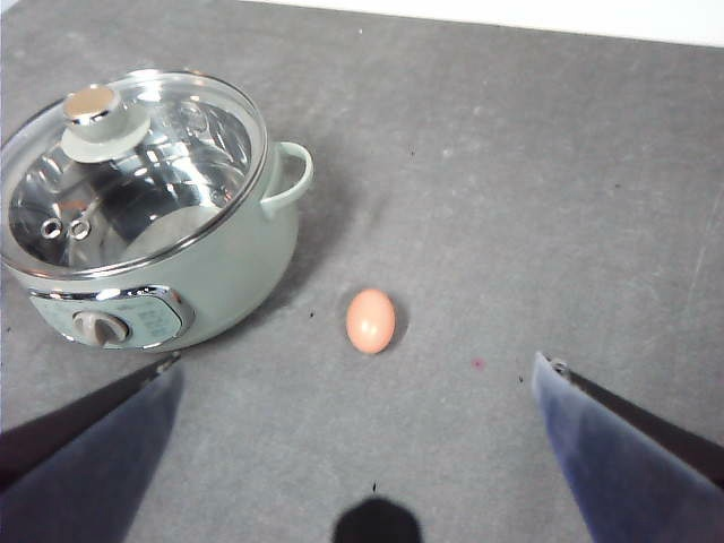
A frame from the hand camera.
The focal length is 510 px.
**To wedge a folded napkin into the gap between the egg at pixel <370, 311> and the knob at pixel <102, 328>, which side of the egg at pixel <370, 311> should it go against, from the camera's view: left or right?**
left

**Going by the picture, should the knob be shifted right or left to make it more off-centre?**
left

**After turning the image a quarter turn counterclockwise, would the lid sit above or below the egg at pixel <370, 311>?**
below

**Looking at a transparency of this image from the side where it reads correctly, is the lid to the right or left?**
left

